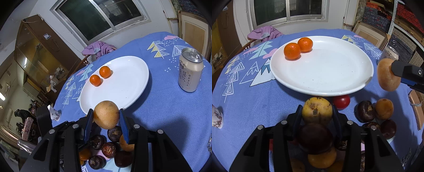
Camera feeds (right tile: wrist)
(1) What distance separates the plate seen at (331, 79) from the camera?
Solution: 16.9 cm
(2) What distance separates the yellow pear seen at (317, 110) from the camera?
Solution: 10.0 cm
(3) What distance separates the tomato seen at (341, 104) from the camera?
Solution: 12.5 cm
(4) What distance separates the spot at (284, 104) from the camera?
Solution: 13.9 cm
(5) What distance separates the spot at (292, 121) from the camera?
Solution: 8.1 cm
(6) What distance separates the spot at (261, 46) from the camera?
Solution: 27.9 cm
